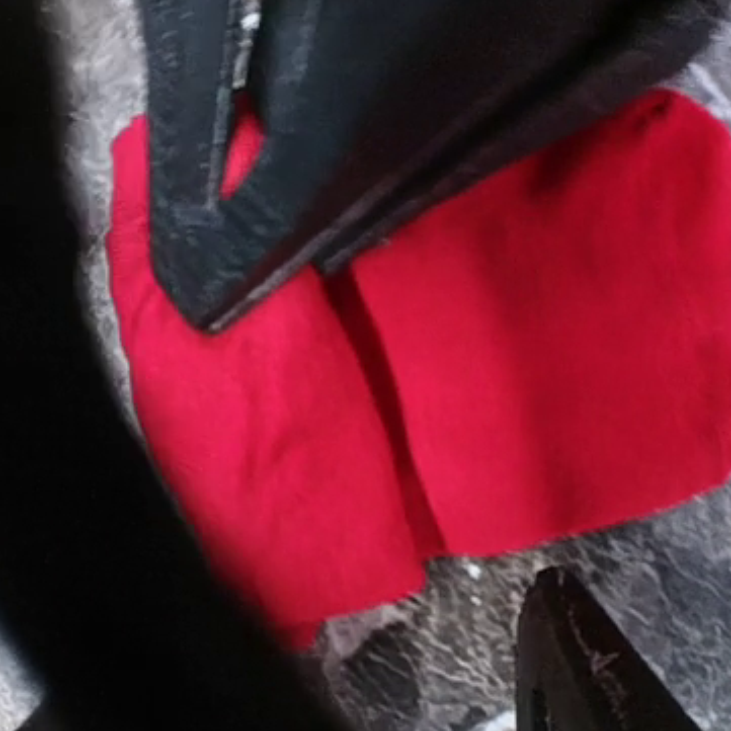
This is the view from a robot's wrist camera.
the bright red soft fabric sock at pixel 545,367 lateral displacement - right 32 mm
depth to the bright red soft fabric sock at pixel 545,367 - 119 mm
